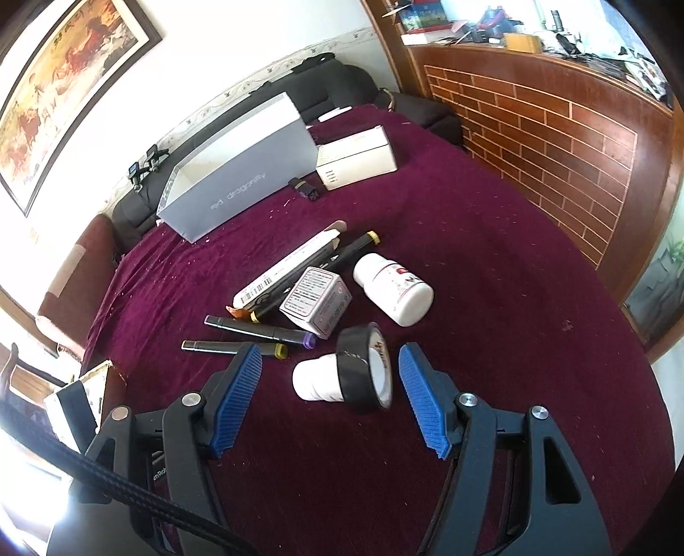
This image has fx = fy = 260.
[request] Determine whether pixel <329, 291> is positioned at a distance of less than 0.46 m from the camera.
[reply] Yep
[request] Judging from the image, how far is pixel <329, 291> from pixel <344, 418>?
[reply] Looks like 0.097 m.
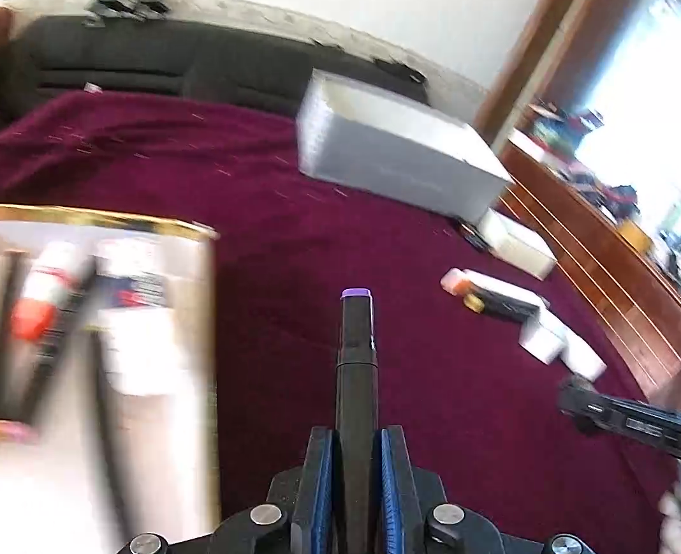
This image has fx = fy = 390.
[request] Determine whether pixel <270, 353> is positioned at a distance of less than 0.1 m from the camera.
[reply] Nope
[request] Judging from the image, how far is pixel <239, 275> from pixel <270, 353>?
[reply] Looks like 0.080 m.
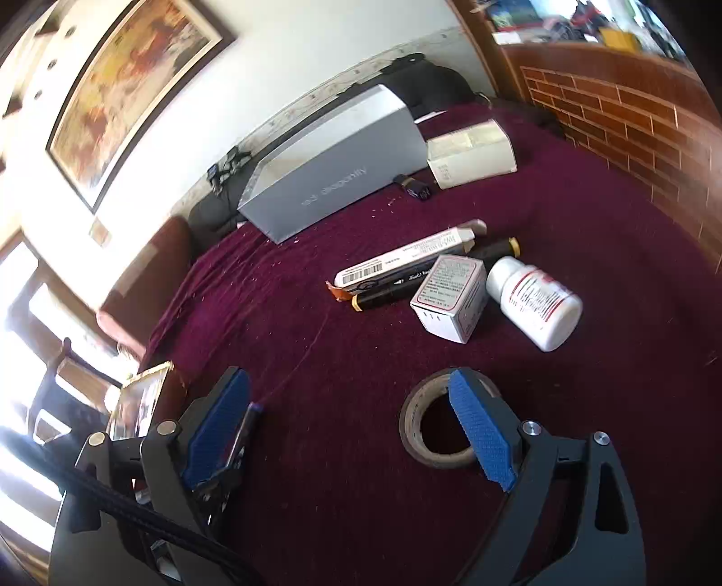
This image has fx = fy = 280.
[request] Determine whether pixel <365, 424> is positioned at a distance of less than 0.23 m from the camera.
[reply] Yep
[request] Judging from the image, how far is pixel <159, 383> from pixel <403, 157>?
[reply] Looks like 0.465 m.
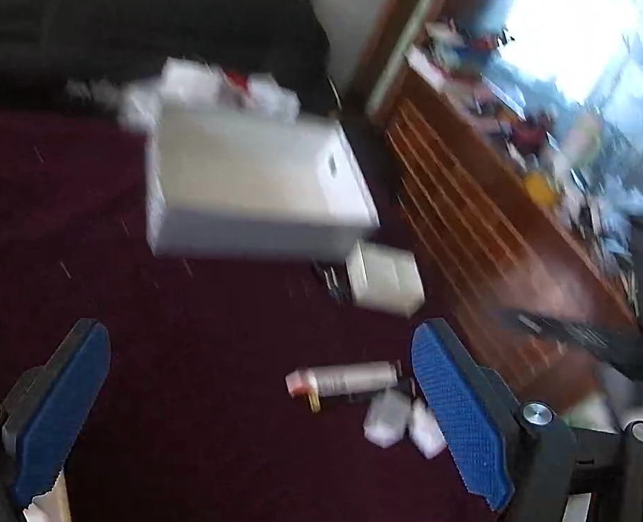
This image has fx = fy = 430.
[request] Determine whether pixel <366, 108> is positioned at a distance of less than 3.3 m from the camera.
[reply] Yep
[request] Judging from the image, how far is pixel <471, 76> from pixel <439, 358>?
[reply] Looks like 1.371 m.
